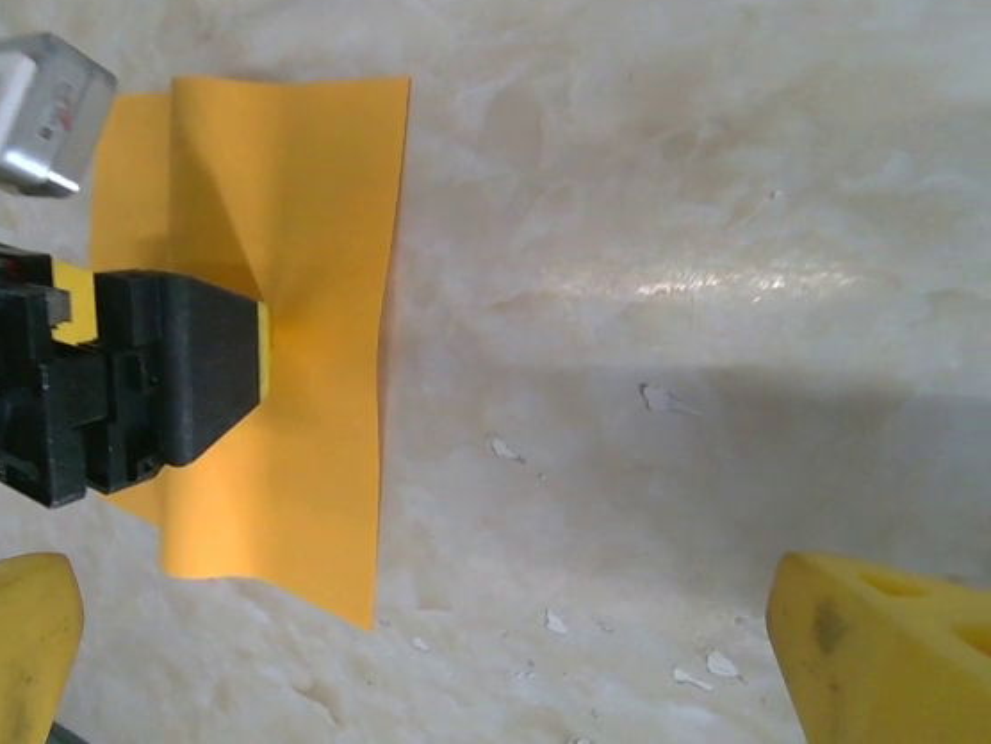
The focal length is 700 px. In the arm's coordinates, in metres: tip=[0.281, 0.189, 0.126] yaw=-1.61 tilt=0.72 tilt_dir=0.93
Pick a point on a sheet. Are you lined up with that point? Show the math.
Sheet: pixel (305, 190)
Where the gripper would land if lowered vertically: (677, 428)
Gap right in the picture ≈ -0.133 m
Gap up in the picture ≈ 0.073 m
Picture right, in the arm's axes = (cos(yaw), sin(yaw)) = (cos(-1.61), sin(-1.61)) = (-0.039, -0.999)
Picture up, in the arm's axes = (-sin(yaw), cos(yaw)) = (0.999, -0.039)
Move = gap right × picture right + gap up × picture up = -0.133 × (-0.039, -0.999) + 0.073 × (0.999, -0.039) = (0.078, 0.130) m
Target = tip + move = (0.281, 0.189) + (0.078, 0.130) = (0.359, 0.319) m
Distance to move = √(0.078² + 0.130²) = 0.152 m
Lined up (within 0.02 m)? 0.152 ≥ 0.02, so no
